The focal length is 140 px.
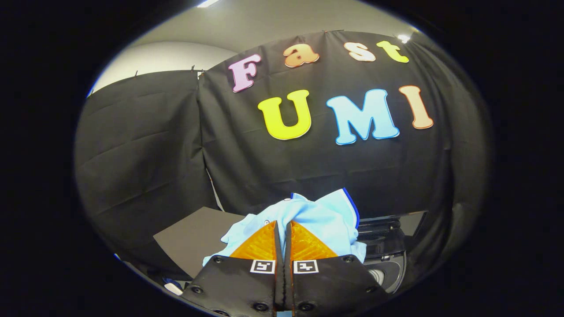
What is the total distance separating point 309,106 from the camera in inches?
29.25

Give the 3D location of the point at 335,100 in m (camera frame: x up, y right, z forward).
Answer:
(0.391, 0.263, 0.669)

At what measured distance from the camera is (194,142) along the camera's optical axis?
34.13 inches

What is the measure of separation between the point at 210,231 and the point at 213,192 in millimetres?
656

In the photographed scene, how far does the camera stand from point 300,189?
86.7 cm

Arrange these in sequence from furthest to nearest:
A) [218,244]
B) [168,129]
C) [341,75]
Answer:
1. [168,129]
2. [341,75]
3. [218,244]

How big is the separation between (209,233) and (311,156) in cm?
65.6

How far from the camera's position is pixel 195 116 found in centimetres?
87.9

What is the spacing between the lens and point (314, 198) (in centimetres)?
84.6

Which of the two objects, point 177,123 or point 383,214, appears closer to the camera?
point 383,214

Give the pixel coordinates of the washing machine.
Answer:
[387, 246]

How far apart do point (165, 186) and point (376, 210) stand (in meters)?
1.317

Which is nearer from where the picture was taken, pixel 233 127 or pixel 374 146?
pixel 374 146

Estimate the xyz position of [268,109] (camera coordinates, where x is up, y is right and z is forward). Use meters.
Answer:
(0.389, -0.106, 0.826)

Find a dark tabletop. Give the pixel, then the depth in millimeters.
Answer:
(194, 237), 304 millimeters

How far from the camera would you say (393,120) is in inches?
21.88

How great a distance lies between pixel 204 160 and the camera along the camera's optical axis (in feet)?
2.994

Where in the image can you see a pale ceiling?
(273, 22)

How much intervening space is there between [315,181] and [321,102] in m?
0.514

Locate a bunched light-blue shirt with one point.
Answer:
(315, 215)

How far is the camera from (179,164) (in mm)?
772
